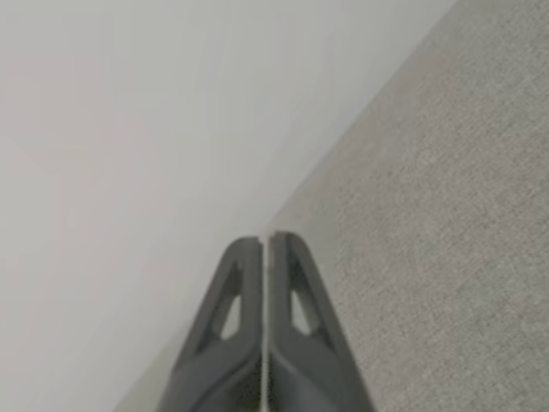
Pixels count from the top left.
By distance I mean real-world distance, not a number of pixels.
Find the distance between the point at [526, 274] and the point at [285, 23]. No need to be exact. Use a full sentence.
Taking depth into account, the point at [526, 274] and the point at [285, 23] are 39 cm apart.
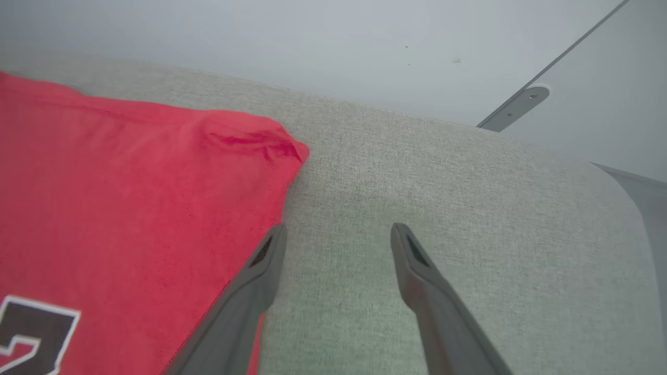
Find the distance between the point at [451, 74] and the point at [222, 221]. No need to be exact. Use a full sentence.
Taking depth into account, the point at [451, 74] and the point at [222, 221] are 33 cm apart.
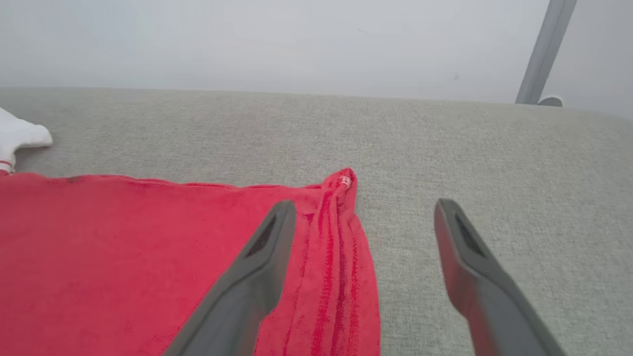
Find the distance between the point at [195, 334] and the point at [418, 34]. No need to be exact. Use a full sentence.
Taking depth into account, the point at [195, 334] and the point at [418, 34] are 50 cm apart.
